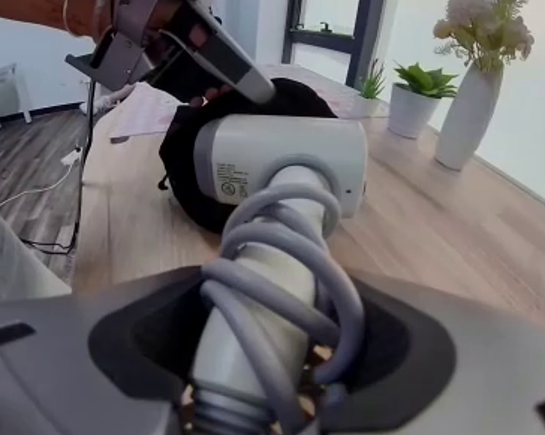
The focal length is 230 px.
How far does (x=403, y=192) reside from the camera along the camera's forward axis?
284 millimetres

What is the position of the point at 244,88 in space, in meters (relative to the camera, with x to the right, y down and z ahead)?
(-0.023, -0.102, 0.160)

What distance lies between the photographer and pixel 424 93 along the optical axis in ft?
1.099

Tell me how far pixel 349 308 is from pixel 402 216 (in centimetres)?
20.8

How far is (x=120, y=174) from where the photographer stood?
258 mm

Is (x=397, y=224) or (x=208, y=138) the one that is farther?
(x=397, y=224)

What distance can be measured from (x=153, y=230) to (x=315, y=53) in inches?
67.42

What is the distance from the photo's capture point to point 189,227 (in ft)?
0.698

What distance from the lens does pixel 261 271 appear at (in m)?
0.093

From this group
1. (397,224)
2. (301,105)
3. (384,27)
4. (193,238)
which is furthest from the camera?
(384,27)

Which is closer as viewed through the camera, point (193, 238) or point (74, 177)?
point (193, 238)

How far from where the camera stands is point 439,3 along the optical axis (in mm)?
532

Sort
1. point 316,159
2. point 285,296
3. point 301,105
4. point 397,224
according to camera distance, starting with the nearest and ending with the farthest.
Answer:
point 285,296
point 316,159
point 301,105
point 397,224

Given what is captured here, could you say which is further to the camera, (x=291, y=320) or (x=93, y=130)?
(x=93, y=130)

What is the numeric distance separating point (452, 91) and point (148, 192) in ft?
1.777

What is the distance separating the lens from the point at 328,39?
114.5 cm

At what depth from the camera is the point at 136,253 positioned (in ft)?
0.610

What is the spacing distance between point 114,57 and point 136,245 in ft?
0.526

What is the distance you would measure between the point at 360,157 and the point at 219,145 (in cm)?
8.8

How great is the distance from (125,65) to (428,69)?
113.7 cm

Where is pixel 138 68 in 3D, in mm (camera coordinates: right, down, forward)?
(-108, -112, 136)

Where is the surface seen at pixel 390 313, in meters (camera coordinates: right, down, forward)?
(0.039, 0.034, 0.072)

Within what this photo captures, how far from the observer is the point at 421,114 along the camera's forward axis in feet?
1.197
